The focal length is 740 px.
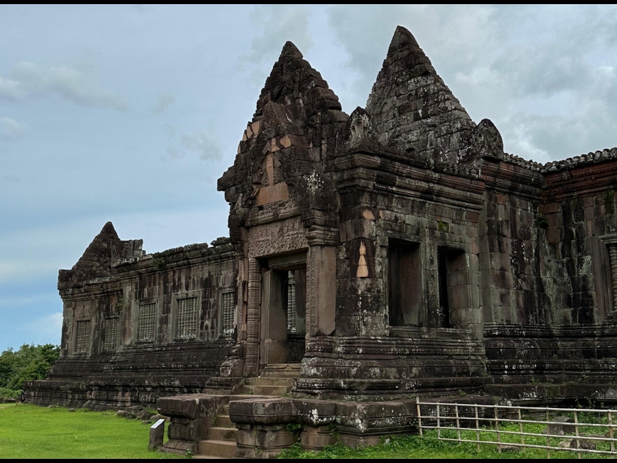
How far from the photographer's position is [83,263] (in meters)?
30.6

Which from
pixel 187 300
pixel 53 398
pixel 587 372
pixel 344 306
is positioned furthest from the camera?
pixel 53 398

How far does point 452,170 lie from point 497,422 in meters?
5.09

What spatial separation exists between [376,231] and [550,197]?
17.1ft

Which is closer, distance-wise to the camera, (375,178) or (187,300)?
(375,178)

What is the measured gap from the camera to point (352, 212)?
12.1 metres

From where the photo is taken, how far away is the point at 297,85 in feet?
44.7

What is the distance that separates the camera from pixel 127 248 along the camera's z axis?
3107 centimetres

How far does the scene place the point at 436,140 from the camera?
15.5 m

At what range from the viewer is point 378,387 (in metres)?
11.2

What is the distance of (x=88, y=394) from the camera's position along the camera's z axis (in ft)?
79.1

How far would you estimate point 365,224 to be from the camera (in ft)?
39.2

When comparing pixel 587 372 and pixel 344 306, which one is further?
pixel 587 372

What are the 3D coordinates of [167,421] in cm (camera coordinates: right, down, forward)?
(-300, 405, 1584)

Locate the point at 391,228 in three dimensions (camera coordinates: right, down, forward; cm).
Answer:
(138, -5, 1235)

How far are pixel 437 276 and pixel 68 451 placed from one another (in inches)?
268

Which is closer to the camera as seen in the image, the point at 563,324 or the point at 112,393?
the point at 563,324

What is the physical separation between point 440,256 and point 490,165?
6.68 ft

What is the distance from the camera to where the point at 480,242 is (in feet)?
46.8

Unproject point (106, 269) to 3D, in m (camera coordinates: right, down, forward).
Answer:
(-8.45, 1.58, 31.11)

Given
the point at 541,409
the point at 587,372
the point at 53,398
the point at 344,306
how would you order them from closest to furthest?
the point at 541,409 < the point at 344,306 < the point at 587,372 < the point at 53,398

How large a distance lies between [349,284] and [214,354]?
9330 mm

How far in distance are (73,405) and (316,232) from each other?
54.1 ft
